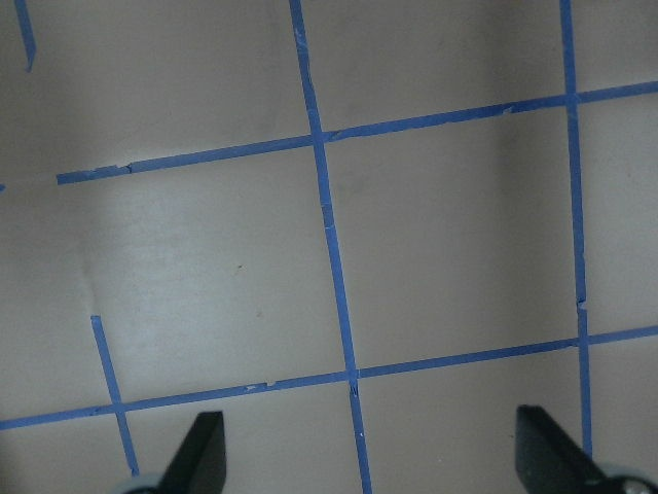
From this vantage point, how far off is point (x=68, y=407)? It's roughly 50.0 centimetres from the lens.
How far off is point (x=497, y=23) from whoever took this picture? Somewhere near 42.7 centimetres.
Can you tell how far point (x=556, y=156) is from the camera? The depth is 45.1 centimetres.
How far is point (x=632, y=103) from where the picture was taken? Depth: 44.2 centimetres.
Estimate depth: point (x=147, y=162). It's roughly 45.0 centimetres from the lens.
In this image, which is closer: point (x=365, y=30) or point (x=454, y=461)? Looks like point (x=365, y=30).
What distance is there between point (x=365, y=30) and point (x=497, y=23)? It's about 11.8 centimetres.
